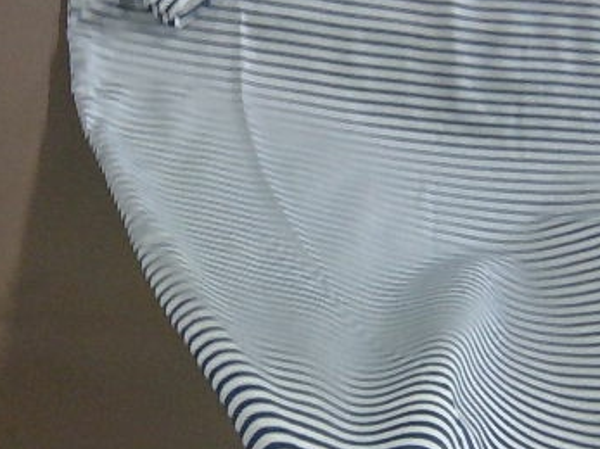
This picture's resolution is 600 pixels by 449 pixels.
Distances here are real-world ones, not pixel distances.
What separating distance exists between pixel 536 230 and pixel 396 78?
0.368ft

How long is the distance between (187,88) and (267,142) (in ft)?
0.162

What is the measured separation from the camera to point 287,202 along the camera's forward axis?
0.407 meters

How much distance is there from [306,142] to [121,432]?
18.1 centimetres

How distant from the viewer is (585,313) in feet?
1.283

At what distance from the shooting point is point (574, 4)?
1.472 ft

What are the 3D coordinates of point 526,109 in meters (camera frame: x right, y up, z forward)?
(0.124, 0.063, 0.448)

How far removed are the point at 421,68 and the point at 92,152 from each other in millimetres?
179

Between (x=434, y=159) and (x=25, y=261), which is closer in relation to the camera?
(x=25, y=261)

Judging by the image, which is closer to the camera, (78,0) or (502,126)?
(78,0)

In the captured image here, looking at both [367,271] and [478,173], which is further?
[478,173]

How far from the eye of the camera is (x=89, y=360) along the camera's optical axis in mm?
413

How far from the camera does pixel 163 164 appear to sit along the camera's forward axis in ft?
1.307

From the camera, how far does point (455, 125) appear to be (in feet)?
1.447

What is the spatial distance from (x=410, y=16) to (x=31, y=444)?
0.300m

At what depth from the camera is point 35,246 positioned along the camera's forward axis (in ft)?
1.332

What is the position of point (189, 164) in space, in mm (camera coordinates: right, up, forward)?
(-56, 30, 402)

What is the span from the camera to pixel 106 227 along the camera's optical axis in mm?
411

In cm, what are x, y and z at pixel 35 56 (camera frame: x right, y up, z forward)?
(-13.3, 8.5, 40.1)

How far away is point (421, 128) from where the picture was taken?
0.438 meters

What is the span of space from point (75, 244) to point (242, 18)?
0.146 meters
